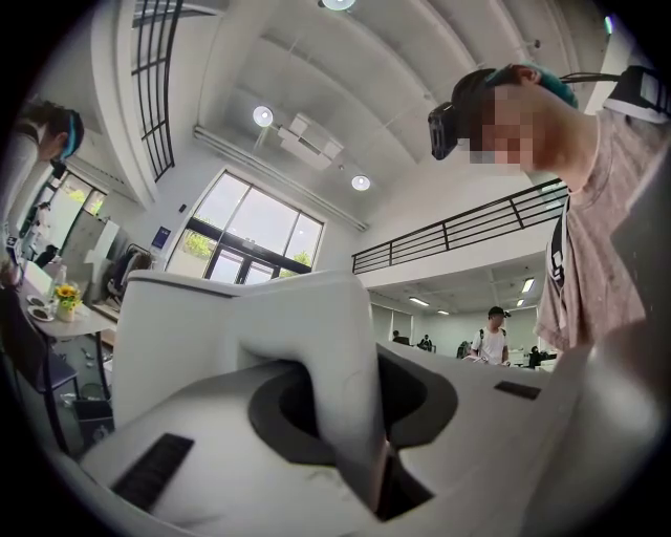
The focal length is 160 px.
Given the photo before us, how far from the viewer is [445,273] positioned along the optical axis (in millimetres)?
2649

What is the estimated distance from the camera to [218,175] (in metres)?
2.797

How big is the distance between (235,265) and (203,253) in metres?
0.736

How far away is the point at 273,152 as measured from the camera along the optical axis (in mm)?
3509

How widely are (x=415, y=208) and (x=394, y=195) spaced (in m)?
1.074

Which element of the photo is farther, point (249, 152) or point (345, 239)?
point (345, 239)

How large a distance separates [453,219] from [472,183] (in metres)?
1.053

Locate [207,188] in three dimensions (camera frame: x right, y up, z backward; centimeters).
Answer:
(-302.0, 166.1, -261.6)

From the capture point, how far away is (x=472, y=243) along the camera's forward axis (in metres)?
2.396

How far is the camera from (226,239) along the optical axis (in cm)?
304.4

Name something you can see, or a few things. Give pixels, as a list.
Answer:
- handle (336, 388)

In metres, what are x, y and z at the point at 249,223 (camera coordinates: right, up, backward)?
(-2.326, 0.972, -3.434)

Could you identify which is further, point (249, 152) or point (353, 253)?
point (353, 253)

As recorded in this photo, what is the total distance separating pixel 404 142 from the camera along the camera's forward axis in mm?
3439

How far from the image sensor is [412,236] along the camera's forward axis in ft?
11.896

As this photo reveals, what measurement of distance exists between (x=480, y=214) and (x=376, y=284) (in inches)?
109.07

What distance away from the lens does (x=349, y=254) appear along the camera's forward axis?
5.023 meters
